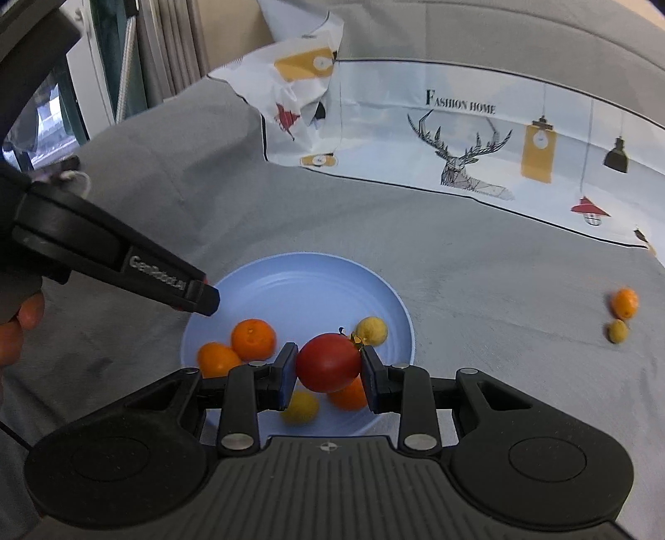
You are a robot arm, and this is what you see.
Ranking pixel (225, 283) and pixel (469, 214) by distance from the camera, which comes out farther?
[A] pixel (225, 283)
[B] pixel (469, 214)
[B]
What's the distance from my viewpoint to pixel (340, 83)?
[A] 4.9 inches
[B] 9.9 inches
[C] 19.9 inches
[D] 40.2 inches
[C]
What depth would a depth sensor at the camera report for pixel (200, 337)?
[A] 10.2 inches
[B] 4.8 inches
[A]
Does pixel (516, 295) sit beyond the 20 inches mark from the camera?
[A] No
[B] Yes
[A]
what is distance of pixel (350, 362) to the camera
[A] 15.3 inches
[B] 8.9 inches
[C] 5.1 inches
[C]
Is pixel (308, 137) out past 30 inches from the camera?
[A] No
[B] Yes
[A]
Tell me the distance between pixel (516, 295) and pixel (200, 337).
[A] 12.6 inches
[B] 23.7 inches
[A]
